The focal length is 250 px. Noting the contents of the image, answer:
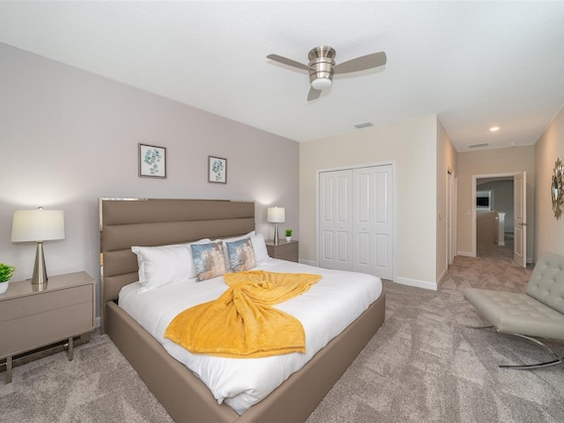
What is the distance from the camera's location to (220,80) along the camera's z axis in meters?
2.75

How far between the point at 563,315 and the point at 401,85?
8.67 feet

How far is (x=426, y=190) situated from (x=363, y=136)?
143cm

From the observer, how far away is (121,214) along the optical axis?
2618 millimetres

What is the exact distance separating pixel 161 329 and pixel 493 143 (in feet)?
23.3

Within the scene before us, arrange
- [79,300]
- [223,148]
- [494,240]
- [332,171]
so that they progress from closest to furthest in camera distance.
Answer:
1. [79,300]
2. [223,148]
3. [332,171]
4. [494,240]

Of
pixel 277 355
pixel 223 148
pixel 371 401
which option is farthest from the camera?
pixel 223 148

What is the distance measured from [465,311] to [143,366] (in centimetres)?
348

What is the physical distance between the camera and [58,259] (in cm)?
242

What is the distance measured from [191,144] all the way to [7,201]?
189 centimetres

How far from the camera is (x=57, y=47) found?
7.19 ft

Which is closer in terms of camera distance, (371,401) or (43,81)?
(371,401)

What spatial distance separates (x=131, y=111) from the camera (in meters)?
2.88

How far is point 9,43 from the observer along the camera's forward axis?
2.15 metres

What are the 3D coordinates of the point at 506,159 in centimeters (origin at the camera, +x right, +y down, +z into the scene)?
(531, -123, 589)

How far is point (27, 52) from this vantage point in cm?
225

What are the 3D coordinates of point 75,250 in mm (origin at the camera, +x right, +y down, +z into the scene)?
(-2081, 395, 2531)

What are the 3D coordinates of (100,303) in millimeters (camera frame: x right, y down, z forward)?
(-1923, 974, 2660)

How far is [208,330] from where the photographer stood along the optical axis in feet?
5.01

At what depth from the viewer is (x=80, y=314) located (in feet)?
7.05

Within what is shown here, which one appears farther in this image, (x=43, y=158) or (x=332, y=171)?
(x=332, y=171)

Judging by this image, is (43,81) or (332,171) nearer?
(43,81)

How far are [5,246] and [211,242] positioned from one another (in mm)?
1735
